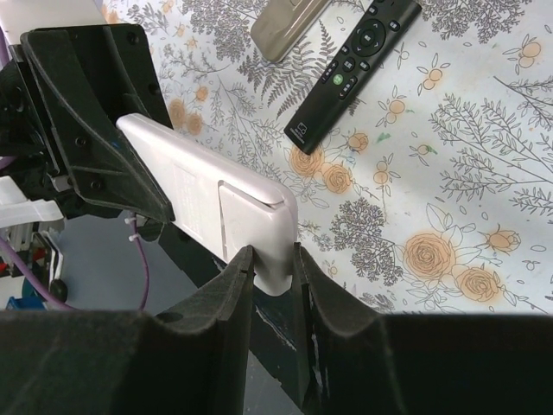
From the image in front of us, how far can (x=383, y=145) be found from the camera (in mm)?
296

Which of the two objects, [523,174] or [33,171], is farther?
[33,171]

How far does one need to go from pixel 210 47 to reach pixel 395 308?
0.357 metres

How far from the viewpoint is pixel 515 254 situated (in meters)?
0.246

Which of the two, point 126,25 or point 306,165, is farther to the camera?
point 306,165

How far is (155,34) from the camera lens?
18.51 inches

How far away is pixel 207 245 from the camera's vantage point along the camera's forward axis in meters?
0.176

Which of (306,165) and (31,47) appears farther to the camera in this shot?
(306,165)

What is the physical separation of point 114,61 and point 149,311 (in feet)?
1.419

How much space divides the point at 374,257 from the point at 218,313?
25.6 centimetres

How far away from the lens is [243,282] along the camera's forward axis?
104 mm

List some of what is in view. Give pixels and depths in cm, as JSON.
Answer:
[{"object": "white remote control", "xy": [217, 199], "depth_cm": 15.1}, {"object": "slim grey remote", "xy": [285, 21], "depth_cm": 32.0}, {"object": "black remote", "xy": [354, 70], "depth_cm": 29.1}]

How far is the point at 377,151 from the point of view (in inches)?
11.82

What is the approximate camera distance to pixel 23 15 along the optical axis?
0.623 feet

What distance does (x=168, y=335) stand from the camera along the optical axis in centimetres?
4.2

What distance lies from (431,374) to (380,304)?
0.301 meters

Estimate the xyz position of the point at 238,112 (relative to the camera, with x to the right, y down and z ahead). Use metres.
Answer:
(-0.045, -0.114, 0.392)

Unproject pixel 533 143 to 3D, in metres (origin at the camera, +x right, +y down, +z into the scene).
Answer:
(0.179, -0.047, 0.234)
